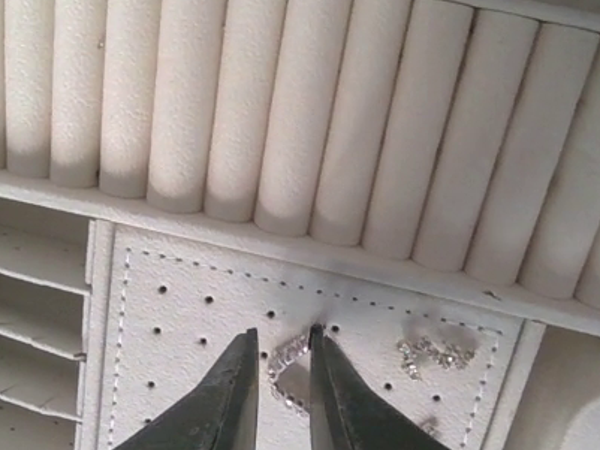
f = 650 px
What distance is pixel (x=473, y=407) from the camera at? roughly 6.2 inches
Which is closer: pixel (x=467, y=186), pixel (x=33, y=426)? pixel (x=467, y=186)
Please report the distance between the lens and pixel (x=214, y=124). roughly 6.2 inches
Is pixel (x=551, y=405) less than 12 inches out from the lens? yes
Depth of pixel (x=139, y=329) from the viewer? roughly 6.5 inches
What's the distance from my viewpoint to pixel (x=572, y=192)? roughly 5.8 inches
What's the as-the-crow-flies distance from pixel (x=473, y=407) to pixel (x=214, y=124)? roughly 3.7 inches
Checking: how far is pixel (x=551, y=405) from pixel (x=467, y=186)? roughly 2.2 inches
